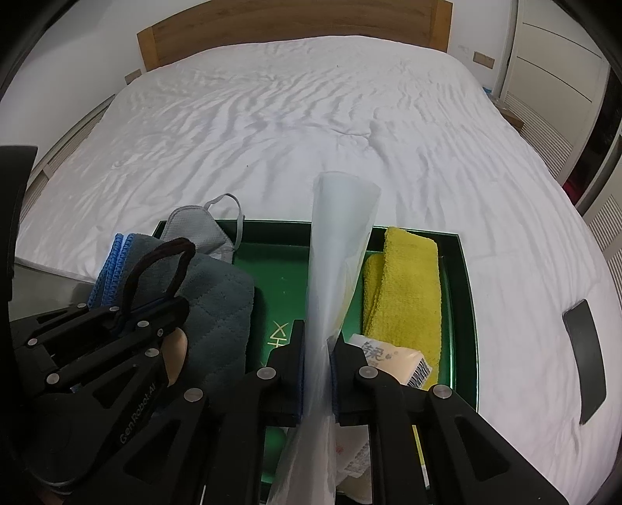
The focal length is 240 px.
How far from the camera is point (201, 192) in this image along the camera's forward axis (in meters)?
0.272

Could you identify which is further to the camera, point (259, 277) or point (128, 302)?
point (259, 277)

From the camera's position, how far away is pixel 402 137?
31.3cm

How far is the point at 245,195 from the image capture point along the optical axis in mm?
260

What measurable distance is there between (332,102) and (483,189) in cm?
31.7

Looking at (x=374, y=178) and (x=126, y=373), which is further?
(x=374, y=178)

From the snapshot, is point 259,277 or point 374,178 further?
point 374,178

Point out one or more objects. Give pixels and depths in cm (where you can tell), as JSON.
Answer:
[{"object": "white tissue packet", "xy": [393, 359]}, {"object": "shallow green tray", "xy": [465, 295], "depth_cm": 17.0}, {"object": "folded yellow towel", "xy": [404, 288], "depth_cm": 15.9}, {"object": "rumpled white sheet", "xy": [296, 117], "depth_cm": 36.3}, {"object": "blue seal", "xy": [338, 241]}]

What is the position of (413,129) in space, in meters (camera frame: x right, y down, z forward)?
(0.163, -0.221, 0.327)

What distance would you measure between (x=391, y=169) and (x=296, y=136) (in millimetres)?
152

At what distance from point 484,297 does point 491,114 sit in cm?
53.0

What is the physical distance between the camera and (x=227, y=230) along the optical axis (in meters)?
0.217

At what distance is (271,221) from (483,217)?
239 millimetres

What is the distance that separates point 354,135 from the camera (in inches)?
12.52

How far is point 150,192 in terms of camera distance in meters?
0.284

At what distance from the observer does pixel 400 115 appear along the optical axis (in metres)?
0.355

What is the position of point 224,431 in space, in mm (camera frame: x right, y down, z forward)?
(-23, 43, 50)

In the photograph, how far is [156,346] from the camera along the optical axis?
0.103m
